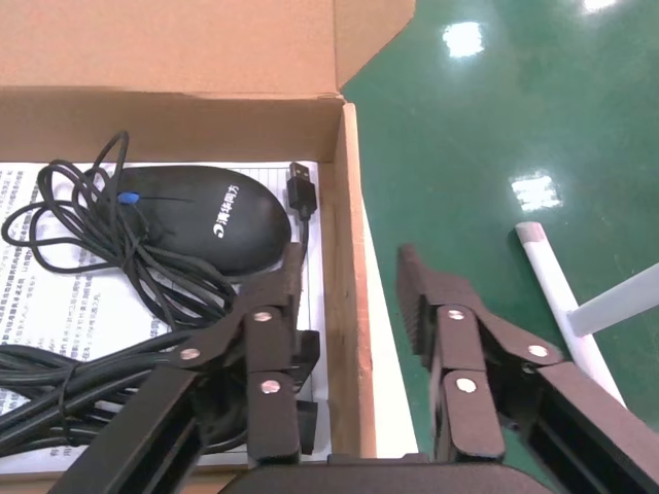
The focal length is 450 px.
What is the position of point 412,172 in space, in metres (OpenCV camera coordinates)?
(0.177, -0.159, 0.961)

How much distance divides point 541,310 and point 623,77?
69.0 cm

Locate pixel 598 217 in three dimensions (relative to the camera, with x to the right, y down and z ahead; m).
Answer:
(0.571, -0.062, 0.950)

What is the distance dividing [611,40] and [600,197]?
49.5 cm

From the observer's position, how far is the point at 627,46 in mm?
1166

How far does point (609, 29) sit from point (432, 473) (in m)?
1.47

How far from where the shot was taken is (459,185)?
0.96m

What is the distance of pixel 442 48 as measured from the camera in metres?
1.11

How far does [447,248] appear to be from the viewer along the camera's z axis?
35.25 inches

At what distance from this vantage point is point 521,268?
88.9 cm

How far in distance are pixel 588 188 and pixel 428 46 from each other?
0.50m

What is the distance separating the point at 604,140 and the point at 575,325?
0.49 meters

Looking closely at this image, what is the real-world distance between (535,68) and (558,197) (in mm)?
365

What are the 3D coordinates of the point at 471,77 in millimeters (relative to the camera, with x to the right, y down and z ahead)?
(339, -406, 1079)

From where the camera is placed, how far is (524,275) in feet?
2.90

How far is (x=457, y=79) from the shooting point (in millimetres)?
1074

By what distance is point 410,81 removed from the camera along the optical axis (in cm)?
106.1

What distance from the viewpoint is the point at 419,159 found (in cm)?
97.5
